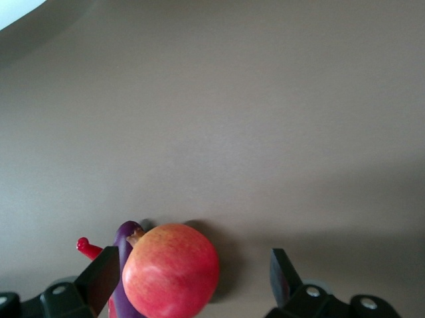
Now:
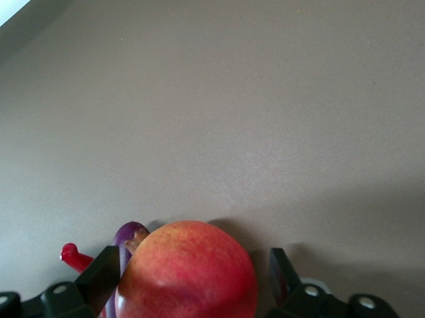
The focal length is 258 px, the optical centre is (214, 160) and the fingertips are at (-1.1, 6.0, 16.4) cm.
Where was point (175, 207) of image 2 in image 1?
[163, 209]
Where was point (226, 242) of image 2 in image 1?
[199, 239]
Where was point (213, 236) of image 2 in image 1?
[190, 236]
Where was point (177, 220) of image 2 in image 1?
[165, 221]
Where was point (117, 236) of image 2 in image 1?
[119, 233]
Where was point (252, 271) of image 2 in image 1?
[216, 258]
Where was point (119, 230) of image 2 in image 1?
[119, 228]
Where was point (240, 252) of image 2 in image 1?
[208, 246]
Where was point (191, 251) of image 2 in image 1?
[175, 247]
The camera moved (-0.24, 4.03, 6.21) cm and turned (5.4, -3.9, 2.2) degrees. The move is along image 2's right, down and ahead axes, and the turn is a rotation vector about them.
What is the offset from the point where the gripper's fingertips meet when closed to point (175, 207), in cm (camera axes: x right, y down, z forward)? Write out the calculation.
In image 1: (163, 209)
Lens distortion: small
With the camera's turn undone = (163, 209) rotated by (-5.4, 3.9, -2.2) degrees = (182, 236)
Disparity in y = 236 - 207 = 29 px
Pixels from centre = 236 - 160 = 76 px
Depth = (focal length * move down - pixels from centre * move ahead) / disparity = (258 * 4.03 - 76 * 6.21) / 29 = (1039.74 - 471.96) / 29 = 567.78 / 29 = 19.6 cm
Right of the camera = (x - centre x) * depth / focal length = (175 - 214) * 19.6 / 258 = -3.0 cm
Down from the camera = (y - centre y) * depth / focal length = (207 - 160) * 19.6 / 258 = 3.6 cm
From the fingertips = (right, down, depth) - fingertips = (-3.0, 3.6, 19.6) - (-1.1, 6.0, 16.4) = (-1.9, -2.4, 3.2) cm
If I closed now, would that point be between the fingertips? no
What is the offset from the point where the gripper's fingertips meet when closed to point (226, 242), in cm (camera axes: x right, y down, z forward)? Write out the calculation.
In image 1: (199, 239)
Lens distortion: small
With the camera's turn undone = (199, 239) rotated by (-5.4, 3.9, -2.2) degrees = (220, 267)
Disparity in y = 267 - 242 = 25 px
Pixels from centre = 267 - 160 = 107 px
Depth = (focal length * move down - pixels from centre * move ahead) / disparity = (258 * 4.03 - 107 * 6.21) / 25 = (1039.74 - 664.47) / 25 = 375.27 / 25 = 15.0 cm
Right of the camera = (x - centre x) * depth / focal length = (226 - 214) * 15.0 / 258 = 0.7 cm
Down from the camera = (y - centre y) * depth / focal length = (242 - 160) * 15.0 / 258 = 4.8 cm
From the fingertips = (right, down, depth) - fingertips = (0.7, 4.8, 15.0) - (-1.1, 6.0, 16.4) = (1.8, -1.2, -1.4) cm
If I closed now, would that point be between the fingertips? maybe
